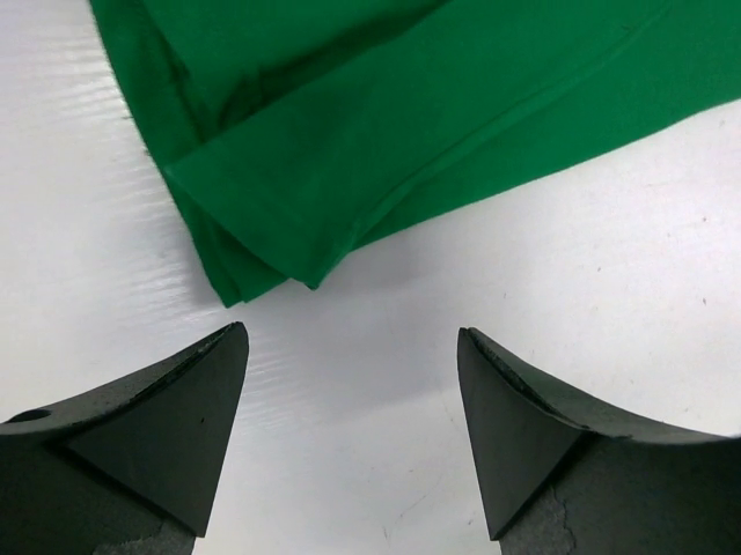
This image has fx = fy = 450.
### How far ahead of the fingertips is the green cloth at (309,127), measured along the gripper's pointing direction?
approx. 6.1 centimetres

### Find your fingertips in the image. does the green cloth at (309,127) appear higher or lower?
higher

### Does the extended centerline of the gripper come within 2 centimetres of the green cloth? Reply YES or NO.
NO

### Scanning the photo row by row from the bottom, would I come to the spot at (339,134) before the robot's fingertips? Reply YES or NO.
NO

